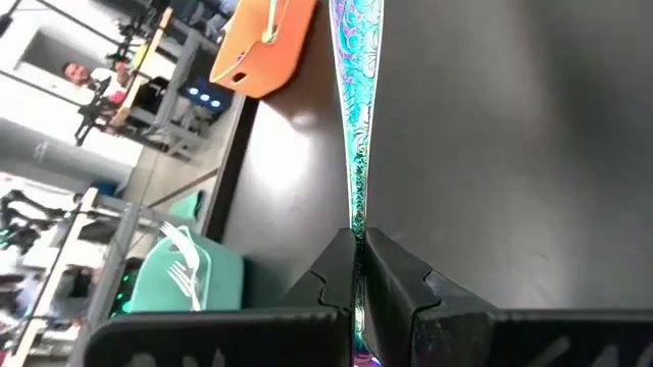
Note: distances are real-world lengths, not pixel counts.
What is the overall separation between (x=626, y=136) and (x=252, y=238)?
1.198 ft

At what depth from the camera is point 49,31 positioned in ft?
10.406

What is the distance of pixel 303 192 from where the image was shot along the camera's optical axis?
373 millimetres

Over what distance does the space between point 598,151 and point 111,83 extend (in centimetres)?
364.8

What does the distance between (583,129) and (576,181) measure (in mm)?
32

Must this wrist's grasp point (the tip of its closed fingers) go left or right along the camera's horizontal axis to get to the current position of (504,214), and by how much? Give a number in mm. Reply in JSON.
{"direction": "right", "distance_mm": 97}

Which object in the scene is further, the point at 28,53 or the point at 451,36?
the point at 28,53

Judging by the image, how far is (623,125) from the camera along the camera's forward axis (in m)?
0.174

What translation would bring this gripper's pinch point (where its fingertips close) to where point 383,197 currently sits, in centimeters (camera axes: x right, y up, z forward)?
(3.5, 1.0, 17.1)

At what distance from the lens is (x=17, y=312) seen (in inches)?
91.86

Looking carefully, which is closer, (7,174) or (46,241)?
(46,241)

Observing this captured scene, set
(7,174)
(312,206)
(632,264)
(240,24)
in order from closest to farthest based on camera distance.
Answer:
(632,264) < (312,206) < (240,24) < (7,174)

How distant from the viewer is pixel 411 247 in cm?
24.2

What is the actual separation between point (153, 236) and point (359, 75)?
3.577 meters

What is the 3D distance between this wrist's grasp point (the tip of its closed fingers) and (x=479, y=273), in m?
0.125

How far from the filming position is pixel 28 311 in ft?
7.457

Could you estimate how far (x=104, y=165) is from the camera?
4.271 metres

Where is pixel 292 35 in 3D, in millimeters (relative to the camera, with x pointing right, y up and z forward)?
(-55, 223, 484)

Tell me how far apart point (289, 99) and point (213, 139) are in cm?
309.7

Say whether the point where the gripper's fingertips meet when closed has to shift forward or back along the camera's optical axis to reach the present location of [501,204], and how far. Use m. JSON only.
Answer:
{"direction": "forward", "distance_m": 0.096}

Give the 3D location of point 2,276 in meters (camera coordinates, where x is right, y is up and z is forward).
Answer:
(-2.421, -0.665, 2.426)

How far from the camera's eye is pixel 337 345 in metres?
0.036

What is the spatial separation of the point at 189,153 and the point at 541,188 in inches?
156.69

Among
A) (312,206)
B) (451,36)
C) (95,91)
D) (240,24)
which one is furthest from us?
(95,91)

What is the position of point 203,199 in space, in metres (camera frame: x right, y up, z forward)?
(-1.120, -0.110, 2.926)

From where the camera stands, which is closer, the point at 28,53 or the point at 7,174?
the point at 28,53

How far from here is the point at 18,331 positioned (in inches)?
87.53
